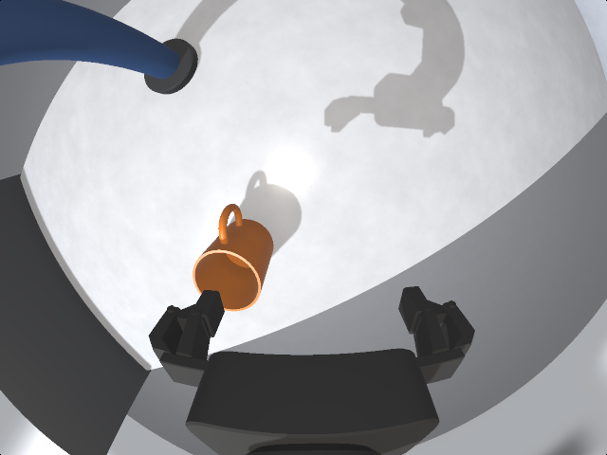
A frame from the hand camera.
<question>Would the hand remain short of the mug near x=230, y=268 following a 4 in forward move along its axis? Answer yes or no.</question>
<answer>yes</answer>
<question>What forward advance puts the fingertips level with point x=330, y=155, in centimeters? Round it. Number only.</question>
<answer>22</answer>
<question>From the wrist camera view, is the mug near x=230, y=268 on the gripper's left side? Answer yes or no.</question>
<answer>yes</answer>
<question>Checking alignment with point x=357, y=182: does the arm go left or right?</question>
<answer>right</answer>
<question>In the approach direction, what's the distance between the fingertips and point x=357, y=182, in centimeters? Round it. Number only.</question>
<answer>22</answer>
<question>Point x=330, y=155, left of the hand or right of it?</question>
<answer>right</answer>
